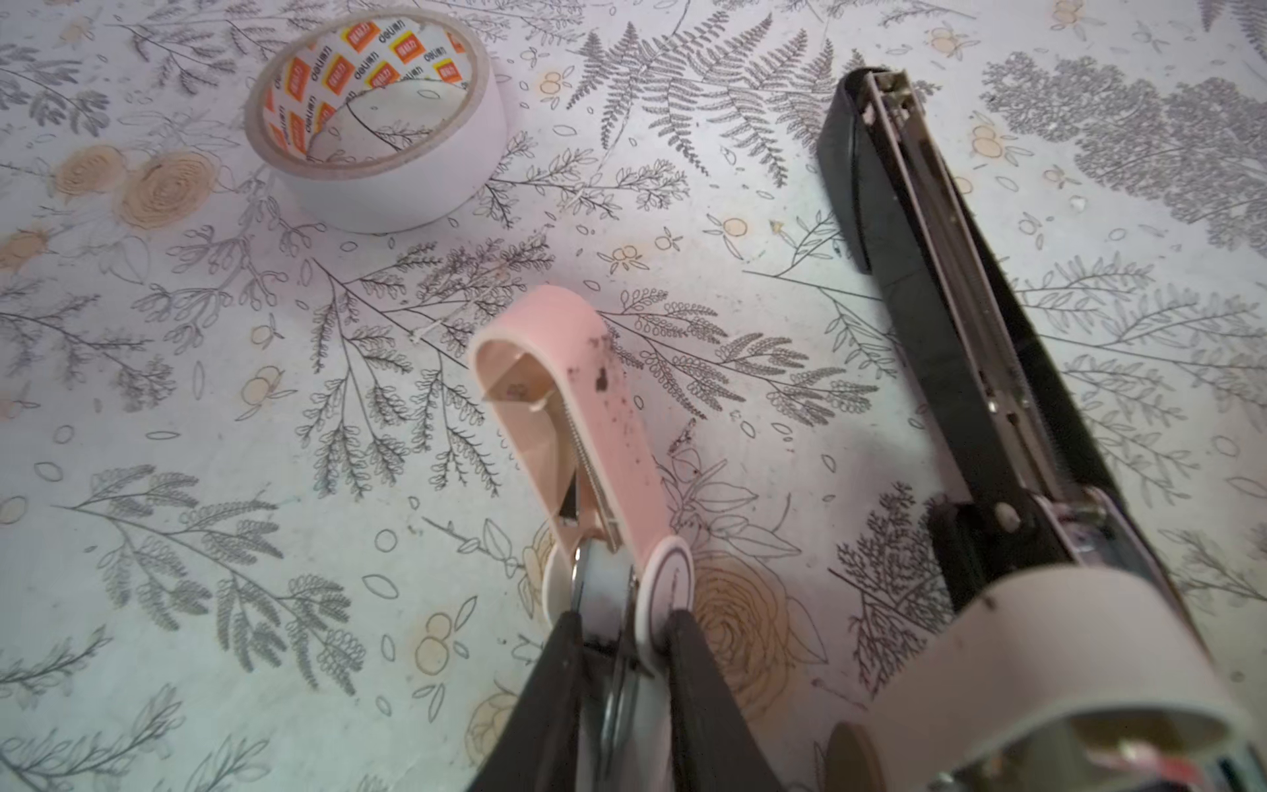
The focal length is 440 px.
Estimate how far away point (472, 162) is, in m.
0.167
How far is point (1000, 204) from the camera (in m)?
0.166
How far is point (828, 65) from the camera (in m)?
0.198
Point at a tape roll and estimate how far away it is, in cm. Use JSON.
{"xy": [376, 119], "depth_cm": 19.5}
